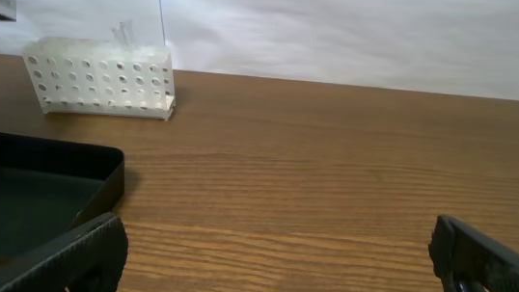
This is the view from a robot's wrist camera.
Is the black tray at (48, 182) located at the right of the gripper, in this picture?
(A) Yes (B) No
(B)
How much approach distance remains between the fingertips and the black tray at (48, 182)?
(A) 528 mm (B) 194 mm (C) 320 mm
(B)
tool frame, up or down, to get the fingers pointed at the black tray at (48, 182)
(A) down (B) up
(A)
